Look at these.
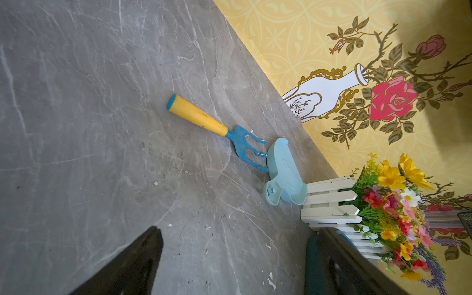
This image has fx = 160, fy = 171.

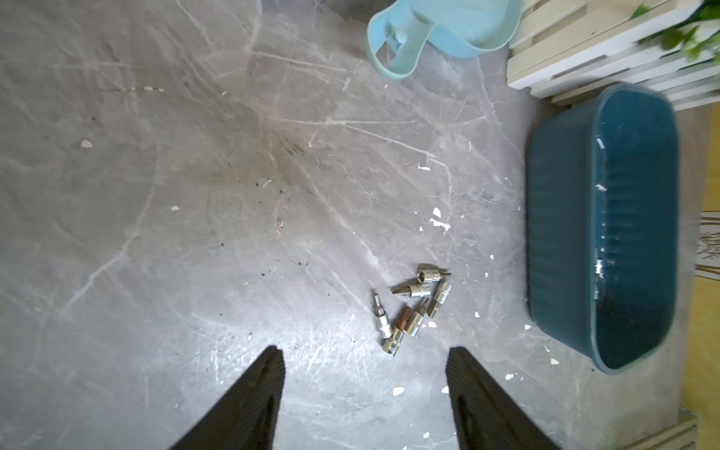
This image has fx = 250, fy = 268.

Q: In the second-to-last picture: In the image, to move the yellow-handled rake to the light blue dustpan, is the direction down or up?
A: down
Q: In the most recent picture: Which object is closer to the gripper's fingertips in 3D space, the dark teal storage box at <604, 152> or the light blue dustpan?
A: the light blue dustpan
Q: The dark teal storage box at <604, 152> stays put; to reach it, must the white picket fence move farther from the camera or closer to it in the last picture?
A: farther
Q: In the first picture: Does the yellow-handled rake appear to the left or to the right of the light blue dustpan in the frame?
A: left
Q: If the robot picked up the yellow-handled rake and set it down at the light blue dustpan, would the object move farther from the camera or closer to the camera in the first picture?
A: farther
